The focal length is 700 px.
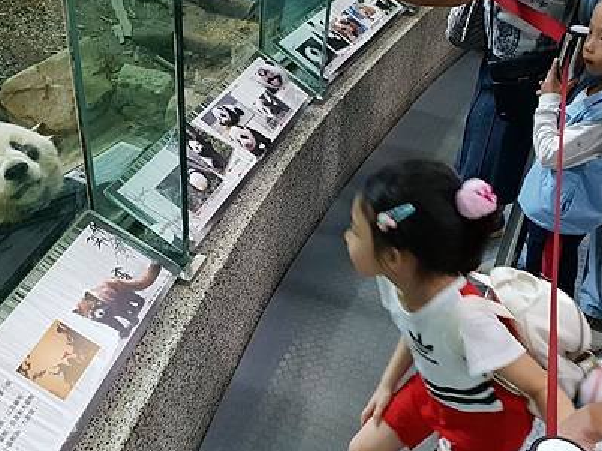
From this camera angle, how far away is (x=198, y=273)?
1685mm

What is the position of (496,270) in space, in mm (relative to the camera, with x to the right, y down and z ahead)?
(315, 73, 1162)

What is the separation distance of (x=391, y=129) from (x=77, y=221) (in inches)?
88.6

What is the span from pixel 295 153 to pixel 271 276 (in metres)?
0.40

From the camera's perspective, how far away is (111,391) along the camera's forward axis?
4.42 ft

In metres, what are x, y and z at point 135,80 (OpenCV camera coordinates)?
(-0.36, -0.32, 1.51)

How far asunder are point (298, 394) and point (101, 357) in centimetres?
75

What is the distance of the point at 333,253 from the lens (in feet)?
8.37

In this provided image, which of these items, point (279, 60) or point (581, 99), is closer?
point (581, 99)

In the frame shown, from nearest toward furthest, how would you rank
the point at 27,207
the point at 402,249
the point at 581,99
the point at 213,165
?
the point at 402,249 → the point at 27,207 → the point at 581,99 → the point at 213,165

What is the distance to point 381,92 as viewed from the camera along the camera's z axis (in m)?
3.19

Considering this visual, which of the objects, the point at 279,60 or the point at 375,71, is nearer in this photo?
the point at 279,60

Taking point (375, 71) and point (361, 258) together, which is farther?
point (375, 71)

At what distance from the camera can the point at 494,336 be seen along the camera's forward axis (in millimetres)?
1080

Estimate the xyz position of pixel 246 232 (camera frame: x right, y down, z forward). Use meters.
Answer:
(-0.15, 0.02, 1.90)

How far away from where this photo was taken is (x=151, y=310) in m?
1.50

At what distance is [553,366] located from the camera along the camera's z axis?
0.82 meters

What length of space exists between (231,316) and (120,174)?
0.52m

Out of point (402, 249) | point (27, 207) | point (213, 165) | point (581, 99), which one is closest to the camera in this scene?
point (402, 249)

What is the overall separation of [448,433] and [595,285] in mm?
971

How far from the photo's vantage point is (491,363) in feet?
3.51

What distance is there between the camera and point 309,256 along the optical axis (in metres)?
2.52

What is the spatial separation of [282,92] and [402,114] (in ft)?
4.54
